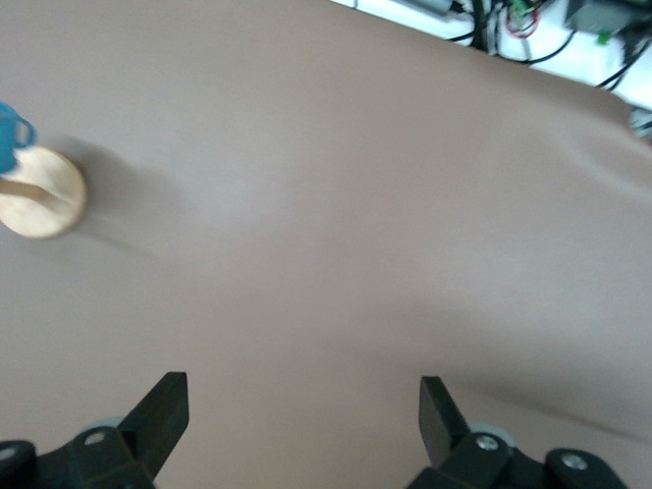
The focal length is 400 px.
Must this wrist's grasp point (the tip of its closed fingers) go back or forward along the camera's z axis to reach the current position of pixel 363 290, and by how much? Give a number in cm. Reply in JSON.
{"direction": "forward", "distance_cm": 41.0}

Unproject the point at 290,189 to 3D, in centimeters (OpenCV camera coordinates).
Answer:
(-5.5, -8.5, 57.1)

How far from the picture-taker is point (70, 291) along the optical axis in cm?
57.7

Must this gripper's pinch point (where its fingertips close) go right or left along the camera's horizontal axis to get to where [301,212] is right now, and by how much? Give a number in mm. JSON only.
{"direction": "left", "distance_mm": 30}

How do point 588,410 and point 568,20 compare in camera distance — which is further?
point 588,410

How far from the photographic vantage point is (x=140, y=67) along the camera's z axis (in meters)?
0.567

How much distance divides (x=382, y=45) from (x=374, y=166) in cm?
17.5

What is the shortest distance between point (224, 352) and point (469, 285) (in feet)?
1.215

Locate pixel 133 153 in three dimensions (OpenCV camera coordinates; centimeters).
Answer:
(-28.4, -13.9, 57.1)

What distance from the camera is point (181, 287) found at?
57.6 centimetres

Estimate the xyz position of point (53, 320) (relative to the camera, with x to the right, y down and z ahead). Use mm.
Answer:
(-408, 106, 578)

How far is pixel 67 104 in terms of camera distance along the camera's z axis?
0.569m

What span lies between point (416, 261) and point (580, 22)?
390mm

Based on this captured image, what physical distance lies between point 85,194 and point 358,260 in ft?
1.344

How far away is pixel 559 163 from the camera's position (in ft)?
1.864

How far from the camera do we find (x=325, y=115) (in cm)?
56.8

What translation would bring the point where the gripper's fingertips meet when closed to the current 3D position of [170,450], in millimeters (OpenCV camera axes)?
(-45, 8, -28)

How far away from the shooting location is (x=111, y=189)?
1.878 ft

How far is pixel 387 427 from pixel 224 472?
251 mm

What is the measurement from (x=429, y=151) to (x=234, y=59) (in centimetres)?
31.0

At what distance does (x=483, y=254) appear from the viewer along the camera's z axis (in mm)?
572

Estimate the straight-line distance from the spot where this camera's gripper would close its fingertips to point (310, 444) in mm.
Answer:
475

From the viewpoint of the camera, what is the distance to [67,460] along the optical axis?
0.328 feet

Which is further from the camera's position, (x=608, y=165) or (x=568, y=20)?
(x=608, y=165)
